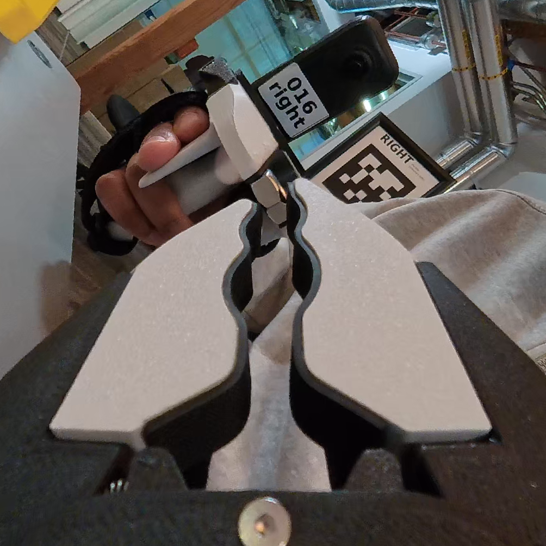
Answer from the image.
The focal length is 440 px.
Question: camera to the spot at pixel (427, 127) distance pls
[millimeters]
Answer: ~3334mm

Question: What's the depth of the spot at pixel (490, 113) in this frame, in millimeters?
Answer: ~2932mm

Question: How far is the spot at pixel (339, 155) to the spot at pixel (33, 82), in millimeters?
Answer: ~747mm

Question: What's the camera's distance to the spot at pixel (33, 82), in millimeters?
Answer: ~386mm

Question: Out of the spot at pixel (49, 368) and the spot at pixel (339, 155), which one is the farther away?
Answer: the spot at pixel (339, 155)

